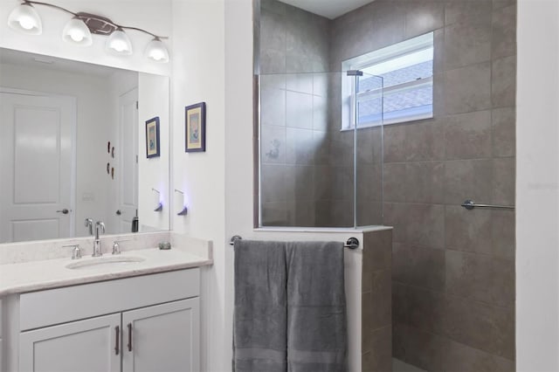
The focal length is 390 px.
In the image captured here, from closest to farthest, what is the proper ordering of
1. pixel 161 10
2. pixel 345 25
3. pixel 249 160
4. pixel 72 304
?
1. pixel 72 304
2. pixel 249 160
3. pixel 161 10
4. pixel 345 25

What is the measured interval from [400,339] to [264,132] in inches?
70.6

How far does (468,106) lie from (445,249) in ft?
2.98

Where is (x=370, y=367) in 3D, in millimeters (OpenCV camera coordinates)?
(478, 950, 2033)

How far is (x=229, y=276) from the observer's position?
2.14 metres

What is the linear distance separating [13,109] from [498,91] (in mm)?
2718

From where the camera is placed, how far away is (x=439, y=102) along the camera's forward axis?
99.2 inches

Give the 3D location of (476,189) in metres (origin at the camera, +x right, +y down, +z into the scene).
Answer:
(1.19, 0.02, 2.34)

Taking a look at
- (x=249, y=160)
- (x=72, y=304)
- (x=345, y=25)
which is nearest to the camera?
(x=72, y=304)

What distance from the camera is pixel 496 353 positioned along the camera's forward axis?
2.27m

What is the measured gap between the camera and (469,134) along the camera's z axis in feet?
7.77

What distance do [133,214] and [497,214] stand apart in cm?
223

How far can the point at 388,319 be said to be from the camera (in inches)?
84.0

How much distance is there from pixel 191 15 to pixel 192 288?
1.66 m

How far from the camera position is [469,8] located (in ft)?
7.70

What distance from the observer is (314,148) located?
218cm

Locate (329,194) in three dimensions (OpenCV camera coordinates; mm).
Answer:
(277, 46, 2141)

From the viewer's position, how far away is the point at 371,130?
217cm

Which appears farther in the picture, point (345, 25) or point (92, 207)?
point (345, 25)

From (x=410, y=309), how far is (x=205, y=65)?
83.2 inches

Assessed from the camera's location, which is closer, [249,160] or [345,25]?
[249,160]

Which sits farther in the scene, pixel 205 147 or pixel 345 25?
pixel 345 25

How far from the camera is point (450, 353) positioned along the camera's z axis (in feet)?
8.20
